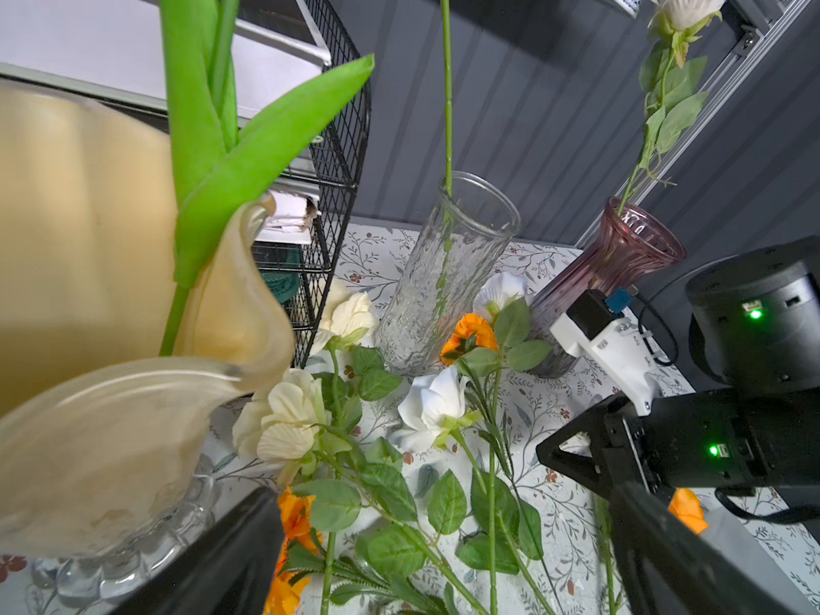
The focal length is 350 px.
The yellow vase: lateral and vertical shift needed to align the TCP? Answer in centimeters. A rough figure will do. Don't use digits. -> eight centimetres left, three centimetres up
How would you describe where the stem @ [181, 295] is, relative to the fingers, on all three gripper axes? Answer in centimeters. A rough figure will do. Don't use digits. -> eleven centimetres left, three centimetres up, seven centimetres forward
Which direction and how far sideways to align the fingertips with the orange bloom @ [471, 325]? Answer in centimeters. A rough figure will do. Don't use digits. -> three centimetres right
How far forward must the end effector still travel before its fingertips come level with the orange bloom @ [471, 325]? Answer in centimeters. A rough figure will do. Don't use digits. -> twenty-seven centimetres
